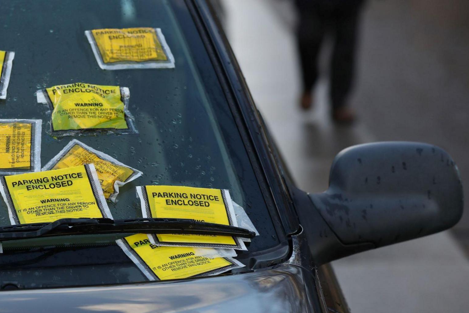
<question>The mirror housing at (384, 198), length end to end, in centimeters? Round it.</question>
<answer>28 cm</answer>
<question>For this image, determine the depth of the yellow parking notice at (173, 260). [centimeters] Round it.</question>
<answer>148 cm</answer>
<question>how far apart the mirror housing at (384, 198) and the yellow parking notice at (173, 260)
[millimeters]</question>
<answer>436 mm</answer>
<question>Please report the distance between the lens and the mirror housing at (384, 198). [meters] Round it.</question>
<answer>1.71 m</answer>
